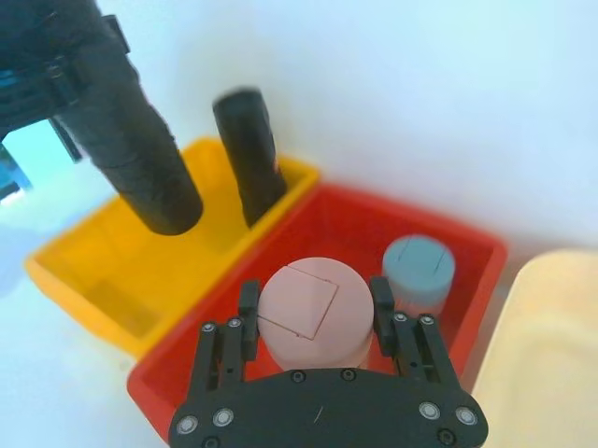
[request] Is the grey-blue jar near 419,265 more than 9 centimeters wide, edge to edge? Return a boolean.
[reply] false
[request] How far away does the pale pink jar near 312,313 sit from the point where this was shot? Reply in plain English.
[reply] Approximately 14.2 centimeters.
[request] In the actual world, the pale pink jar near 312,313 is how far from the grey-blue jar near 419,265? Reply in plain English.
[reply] My estimate is 14.1 centimeters.
